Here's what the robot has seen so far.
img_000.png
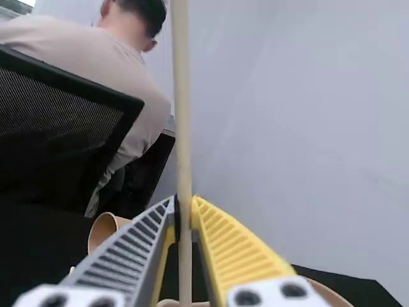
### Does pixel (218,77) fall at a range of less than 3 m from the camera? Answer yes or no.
Yes

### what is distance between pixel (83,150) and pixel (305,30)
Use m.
0.93 m

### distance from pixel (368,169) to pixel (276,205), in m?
0.34 m

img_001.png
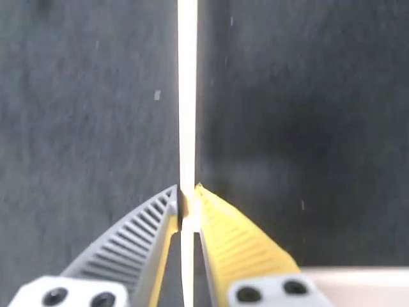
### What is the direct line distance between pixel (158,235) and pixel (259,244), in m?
0.03 m

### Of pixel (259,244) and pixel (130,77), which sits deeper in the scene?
Pixel (130,77)

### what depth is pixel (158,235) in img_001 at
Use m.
0.10 m

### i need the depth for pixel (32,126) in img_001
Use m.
0.13 m

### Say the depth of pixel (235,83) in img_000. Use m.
1.45 m

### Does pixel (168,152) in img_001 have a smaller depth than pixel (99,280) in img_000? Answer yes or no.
No

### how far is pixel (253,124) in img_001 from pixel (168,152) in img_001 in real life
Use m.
0.04 m

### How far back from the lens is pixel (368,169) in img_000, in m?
0.76 m

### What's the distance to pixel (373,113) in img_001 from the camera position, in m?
0.13 m

